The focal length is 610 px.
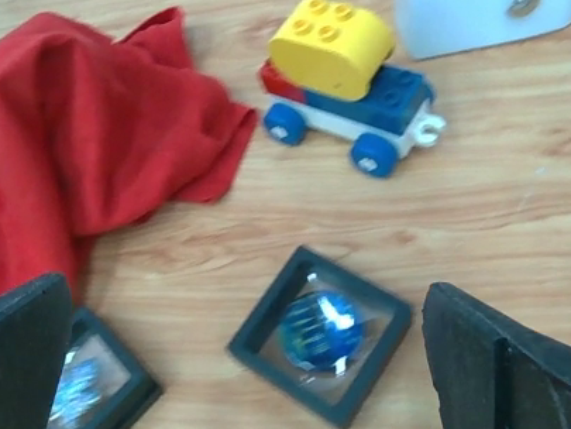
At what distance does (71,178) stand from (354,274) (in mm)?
178

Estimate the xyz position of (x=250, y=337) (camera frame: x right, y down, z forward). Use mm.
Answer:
(-18, 63, 307)

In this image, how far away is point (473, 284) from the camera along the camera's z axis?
31.4 cm

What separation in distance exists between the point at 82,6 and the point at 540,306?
455mm

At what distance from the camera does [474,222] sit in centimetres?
33.2

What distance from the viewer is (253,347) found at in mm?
310

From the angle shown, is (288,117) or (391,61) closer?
(288,117)

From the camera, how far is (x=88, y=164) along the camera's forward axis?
0.352 metres

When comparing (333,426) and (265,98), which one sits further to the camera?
(265,98)

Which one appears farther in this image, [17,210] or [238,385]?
[17,210]

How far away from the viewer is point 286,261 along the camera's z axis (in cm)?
32.0

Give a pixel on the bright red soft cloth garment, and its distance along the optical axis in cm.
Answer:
(2, 164), 34.0 cm

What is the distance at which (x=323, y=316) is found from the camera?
0.309 metres

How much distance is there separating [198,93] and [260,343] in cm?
16.9

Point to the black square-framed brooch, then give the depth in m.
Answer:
[93,393], 0.325 m

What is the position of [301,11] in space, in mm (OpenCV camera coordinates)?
(8, -111, 333)

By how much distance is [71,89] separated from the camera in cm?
34.4

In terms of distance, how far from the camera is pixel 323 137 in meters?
0.389

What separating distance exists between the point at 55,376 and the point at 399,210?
244 mm
